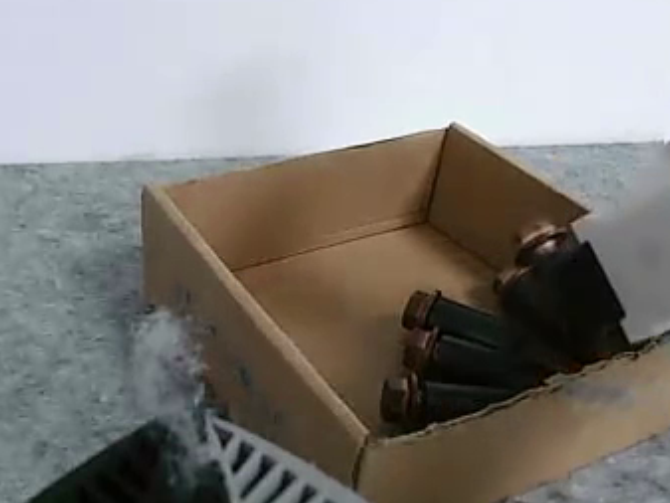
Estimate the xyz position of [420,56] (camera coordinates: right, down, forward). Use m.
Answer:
(0.044, -0.100, 0.475)

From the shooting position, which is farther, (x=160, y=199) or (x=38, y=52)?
(x=38, y=52)

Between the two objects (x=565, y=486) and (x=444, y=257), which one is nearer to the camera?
(x=565, y=486)

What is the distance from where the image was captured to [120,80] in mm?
440

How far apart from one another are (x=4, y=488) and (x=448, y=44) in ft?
1.04

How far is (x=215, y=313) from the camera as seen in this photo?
0.965 ft

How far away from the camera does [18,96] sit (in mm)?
432

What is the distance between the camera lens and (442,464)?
252 millimetres

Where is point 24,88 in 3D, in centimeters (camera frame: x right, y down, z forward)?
(-15.1, -8.0, 43.1)

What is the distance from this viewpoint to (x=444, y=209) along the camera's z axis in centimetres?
41.4

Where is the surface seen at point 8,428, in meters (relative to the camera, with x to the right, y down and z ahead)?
(-0.108, 0.059, 0.288)

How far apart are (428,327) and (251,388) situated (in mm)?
80

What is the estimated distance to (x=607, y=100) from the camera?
51.5 cm

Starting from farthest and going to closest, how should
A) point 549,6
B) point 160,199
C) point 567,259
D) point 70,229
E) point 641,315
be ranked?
point 549,6
point 70,229
point 160,199
point 567,259
point 641,315

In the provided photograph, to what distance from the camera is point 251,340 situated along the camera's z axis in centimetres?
27.5

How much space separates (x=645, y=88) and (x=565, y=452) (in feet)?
0.96

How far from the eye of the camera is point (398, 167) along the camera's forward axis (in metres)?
0.40

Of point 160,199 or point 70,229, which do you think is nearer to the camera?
point 160,199

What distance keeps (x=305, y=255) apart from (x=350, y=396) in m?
0.09

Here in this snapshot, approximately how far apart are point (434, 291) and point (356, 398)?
79 millimetres

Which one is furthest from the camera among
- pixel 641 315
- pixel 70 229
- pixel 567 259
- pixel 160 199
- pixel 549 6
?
pixel 549 6

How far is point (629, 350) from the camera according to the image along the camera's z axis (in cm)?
27.9

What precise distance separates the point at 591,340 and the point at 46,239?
0.23 m
